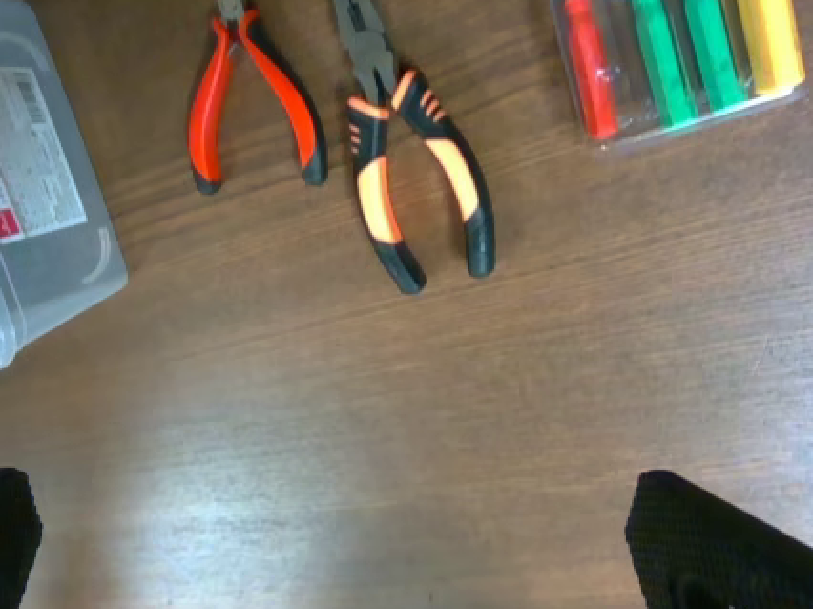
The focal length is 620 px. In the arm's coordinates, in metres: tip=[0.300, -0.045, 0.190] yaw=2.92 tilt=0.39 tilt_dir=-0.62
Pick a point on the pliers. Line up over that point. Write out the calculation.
Pliers: at (235, 25)
Where the gripper would land: (489, 245)
Gap right in the image ≈ -0.121 m
Gap up in the image ≈ 0.092 m
Image right, in the arm's axes = (cos(yaw), sin(yaw)) = (cos(2.92), sin(2.92)) = (-0.976, 0.220)
Image up, in the arm's axes = (-sin(yaw), cos(yaw)) = (-0.220, -0.976)
Move = gap right × image right + gap up × image up = -0.121 × (-0.976, 0.220) + 0.092 × (-0.220, -0.976) = (0.098, -0.116) m
Goal = tip + move = (0.300, -0.045) + (0.098, -0.116) = (0.398, -0.161) m
Length of the move = √(0.098² + (-0.116)²) = 0.152 m
Already lined up (within 0.02 m)? 0.152 ≥ 0.02, so no
